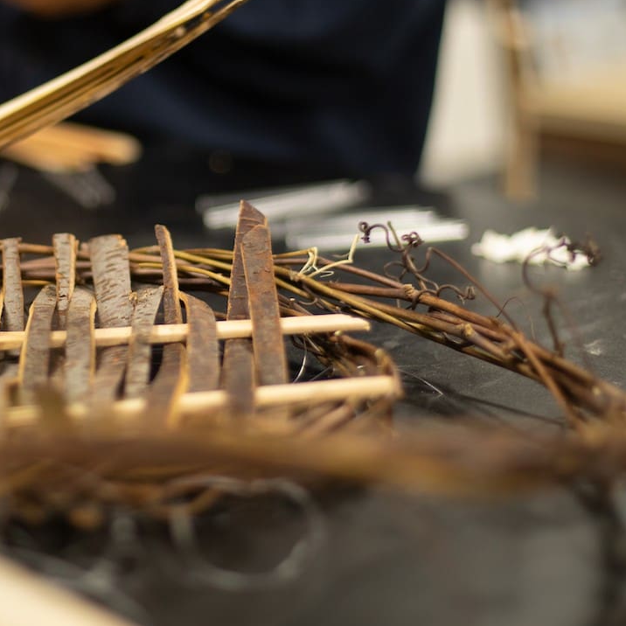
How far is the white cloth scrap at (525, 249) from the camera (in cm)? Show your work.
Endpoints: (472, 244), (595, 257)
Real span ≈ 9.5 cm
Span in pixels = sqrt((595 - 472)^2 + (257 - 244)^2) = 124 px
Focal length ≈ 1150 px
Depth = focal length * real span / span in pixels = 1150 * 9.5 / 124 = 88.1 cm
